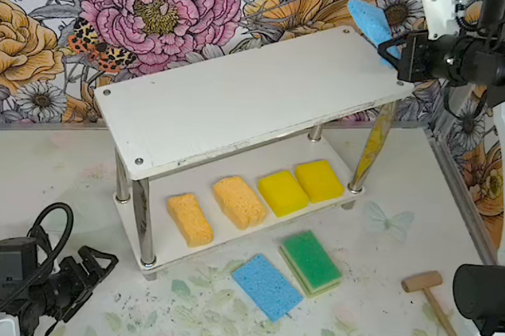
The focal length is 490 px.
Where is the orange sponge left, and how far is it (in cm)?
(185, 209), 96.5 cm
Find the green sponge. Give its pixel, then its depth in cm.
(314, 268), 94.1 cm
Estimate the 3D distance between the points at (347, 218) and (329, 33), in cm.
39.8
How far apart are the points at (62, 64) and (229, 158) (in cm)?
44.8
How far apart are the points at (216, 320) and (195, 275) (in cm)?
10.1
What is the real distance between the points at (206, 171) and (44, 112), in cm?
47.2
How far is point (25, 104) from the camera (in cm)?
124.3
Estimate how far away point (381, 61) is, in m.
0.760
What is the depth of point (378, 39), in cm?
74.8
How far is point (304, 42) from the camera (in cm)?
91.4
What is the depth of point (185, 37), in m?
1.093
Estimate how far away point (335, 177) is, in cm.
104.8
